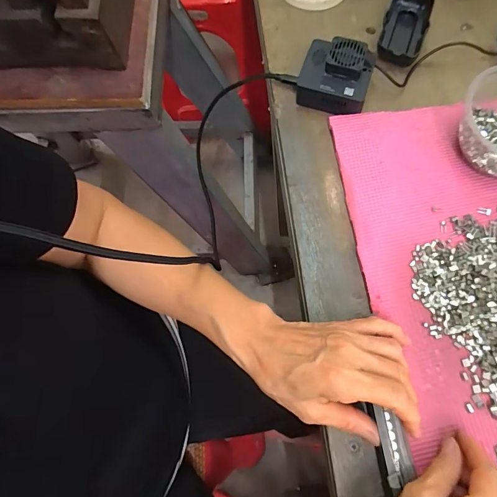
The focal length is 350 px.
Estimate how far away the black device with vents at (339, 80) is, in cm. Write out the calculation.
Endpoints: (336, 36), (335, 115)
Actual size ≈ 8.9 cm
Apparent size = sqrt((336 - 335)^2 + (115 - 36)^2) = 79 px
Distance from the camera = focal length * actual size / apparent size = 350 * 8.9 / 79 = 39.4 cm
